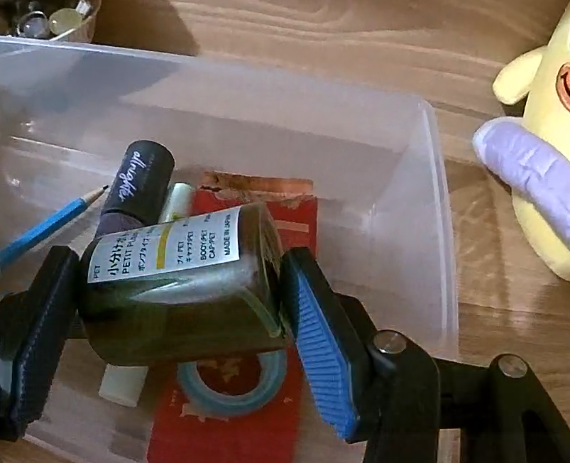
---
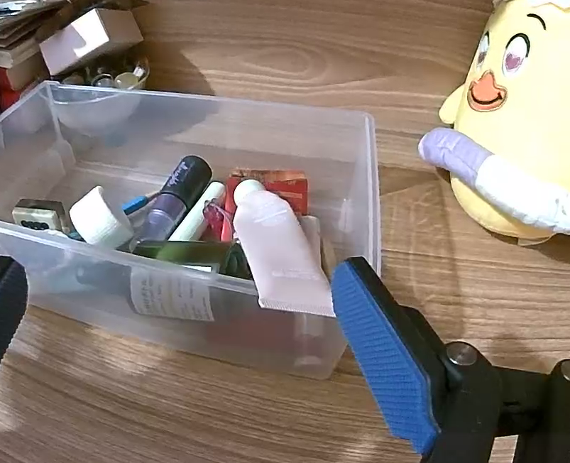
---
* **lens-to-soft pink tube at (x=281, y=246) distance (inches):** 8
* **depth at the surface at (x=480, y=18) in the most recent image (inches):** 13
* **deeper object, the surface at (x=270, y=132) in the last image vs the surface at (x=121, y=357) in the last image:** surface at (x=270, y=132) in the last image
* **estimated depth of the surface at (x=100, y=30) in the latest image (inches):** 12
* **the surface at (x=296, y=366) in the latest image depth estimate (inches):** 9
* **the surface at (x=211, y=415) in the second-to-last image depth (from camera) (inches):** 6
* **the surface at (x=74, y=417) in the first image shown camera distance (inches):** 6
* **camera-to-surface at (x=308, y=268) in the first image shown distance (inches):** 4
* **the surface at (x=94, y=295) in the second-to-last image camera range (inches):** 4
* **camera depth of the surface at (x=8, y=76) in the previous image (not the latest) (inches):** 8
